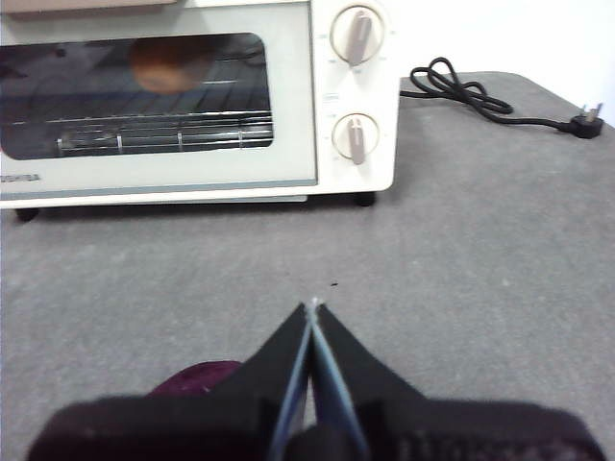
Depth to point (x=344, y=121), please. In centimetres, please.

34.0 centimetres.

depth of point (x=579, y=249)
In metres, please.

0.347 metres.

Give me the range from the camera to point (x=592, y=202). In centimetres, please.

40.3 centimetres.

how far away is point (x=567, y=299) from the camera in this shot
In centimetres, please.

30.0 centimetres.

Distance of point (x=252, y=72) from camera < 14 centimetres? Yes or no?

No.

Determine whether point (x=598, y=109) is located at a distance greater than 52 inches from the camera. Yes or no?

No.

